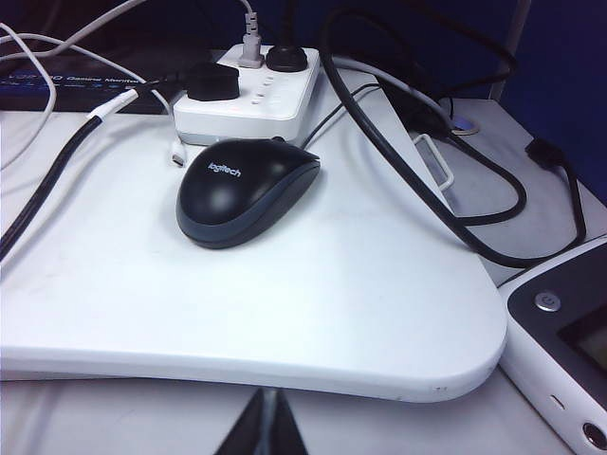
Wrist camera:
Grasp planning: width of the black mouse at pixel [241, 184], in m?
Approximately 0.059 m.

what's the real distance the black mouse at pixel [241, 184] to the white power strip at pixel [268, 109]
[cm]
Best guess: 10.5 cm.

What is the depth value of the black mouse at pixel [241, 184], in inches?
9.0 in or so.

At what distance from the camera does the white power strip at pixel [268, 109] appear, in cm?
About 31.2 cm from the camera.

